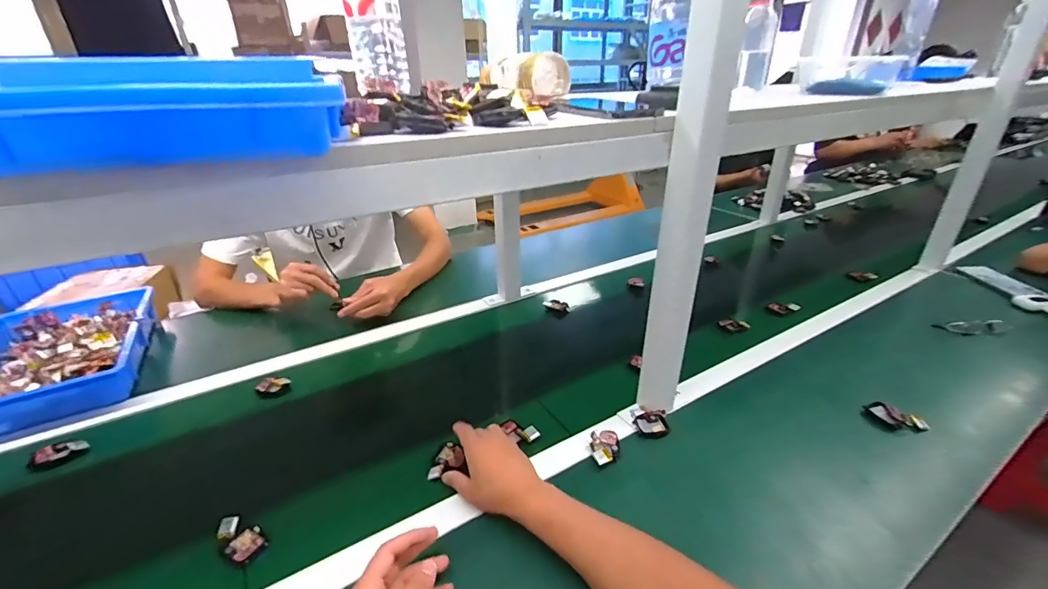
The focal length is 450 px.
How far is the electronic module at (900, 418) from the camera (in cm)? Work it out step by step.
Edges: (864, 405), (927, 431)
Physical size ≈ 9.9 cm
Size in the image = √((927 − 864)² + (431 − 405)²) = 68 px
Distance = focal length × physical size ÷ size in the image = 450 × 9.9 ÷ 68 = 65.5 cm
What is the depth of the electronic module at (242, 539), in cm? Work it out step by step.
Edges: (222, 517), (254, 557)
Physical size ≈ 5.7 cm
Size in the image = √((254 − 222)² + (557 − 517)²) = 51 px
Distance = focal length × physical size ÷ size in the image = 450 × 5.7 ÷ 51 = 50.3 cm
